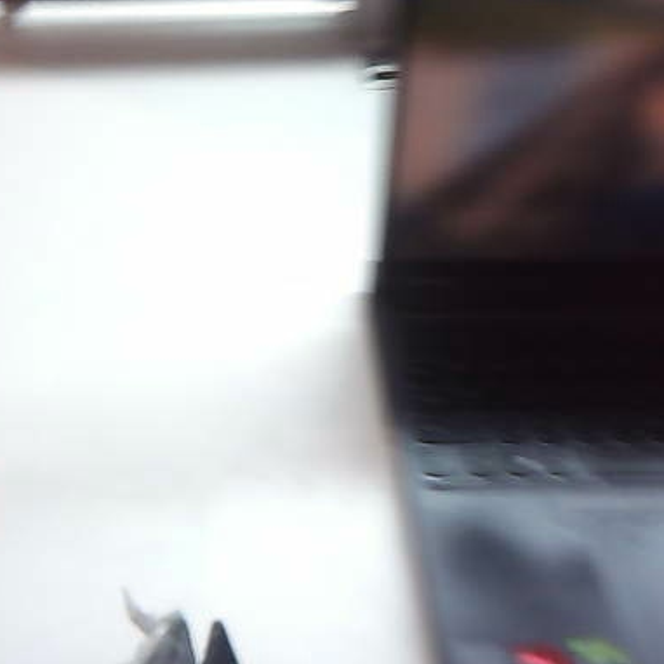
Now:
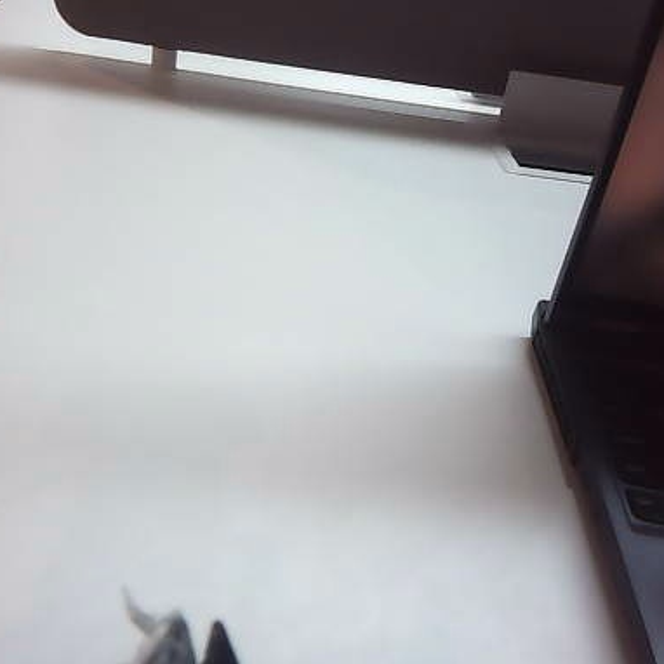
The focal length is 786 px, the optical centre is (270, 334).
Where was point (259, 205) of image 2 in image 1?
[121, 191]
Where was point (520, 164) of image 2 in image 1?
[375, 75]
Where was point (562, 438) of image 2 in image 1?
[385, 398]
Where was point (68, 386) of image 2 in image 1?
out of view
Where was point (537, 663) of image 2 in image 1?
[349, 612]
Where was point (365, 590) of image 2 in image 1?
[220, 579]
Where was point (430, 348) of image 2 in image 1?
[278, 326]
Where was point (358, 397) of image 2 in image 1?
[215, 394]
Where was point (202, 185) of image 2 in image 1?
[65, 177]
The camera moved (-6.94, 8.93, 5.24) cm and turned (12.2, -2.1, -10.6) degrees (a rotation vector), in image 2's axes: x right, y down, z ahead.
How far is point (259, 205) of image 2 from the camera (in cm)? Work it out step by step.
Same point in image 1: (121, 191)
Lens distortion: small
Corrected for the turn = (121, 191) rotated by (-12.2, 2.1, 10.6) degrees = (166, 338)
Disparity in y = 338 - 205 = 133 px
Pixels from centre = 338 - 334 = 4 px
Depth = (focal length * move down - pixels from centre * move ahead) / disparity = (786 * 8.93 - 4 * 5.24) / 133 = (7018.98 - 20.96) / 133 = 6998.02 / 133 = 52.6 cm
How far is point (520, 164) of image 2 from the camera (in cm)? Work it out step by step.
Same point in image 1: (375, 75)
Lens distortion: small
Corrected for the turn = (375, 75) rotated by (-12.2, 2.1, 10.6) degrees = (429, 274)
Disparity in y = 274 - 164 = 110 px
Pixels from centre = 274 - 334 = -60 px
Depth = (focal length * move down - pixels from centre * move ahead) / disparity = (786 * 8.93 - (-60) * 5.24) / 110 = (7018.98 - (-314.4)) / 110 = 7333.38 / 110 = 66.7 cm
